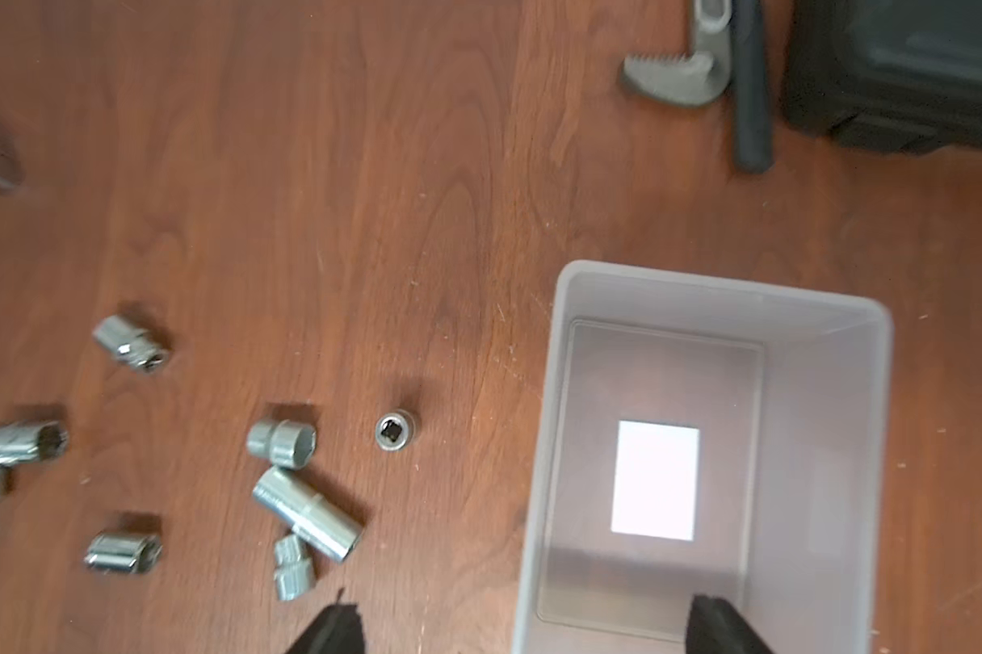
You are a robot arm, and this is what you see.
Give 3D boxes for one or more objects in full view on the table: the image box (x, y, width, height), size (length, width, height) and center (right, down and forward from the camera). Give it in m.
silver metal socket: [246, 418, 71, 52], [0.025, 0.018, 0.018], [-0.094, 0.049, 0.257] m

